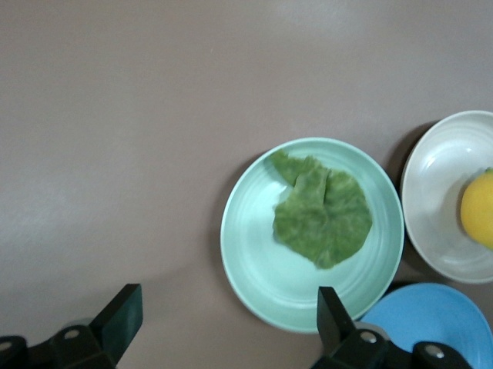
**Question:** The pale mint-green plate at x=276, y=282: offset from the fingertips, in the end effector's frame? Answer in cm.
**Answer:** right 3.8 centimeters, then down 4.9 centimeters, then forward 14.1 centimeters

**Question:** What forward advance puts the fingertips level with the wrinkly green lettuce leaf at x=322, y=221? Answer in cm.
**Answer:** 14.7 centimeters

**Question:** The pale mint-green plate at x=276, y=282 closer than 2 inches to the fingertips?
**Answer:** no

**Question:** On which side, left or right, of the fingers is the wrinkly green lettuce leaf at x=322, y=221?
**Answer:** right

